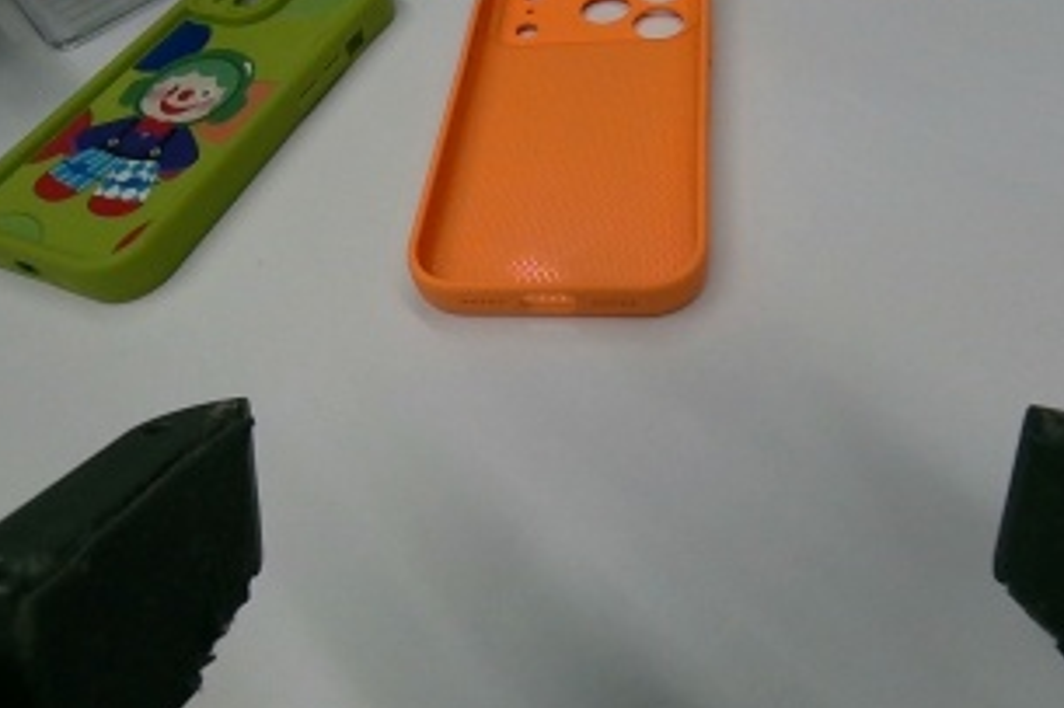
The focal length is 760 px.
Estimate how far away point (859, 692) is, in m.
0.130
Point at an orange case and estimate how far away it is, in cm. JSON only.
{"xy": [570, 130], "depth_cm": 21.7}
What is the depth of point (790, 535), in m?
0.146
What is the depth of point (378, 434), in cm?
17.3
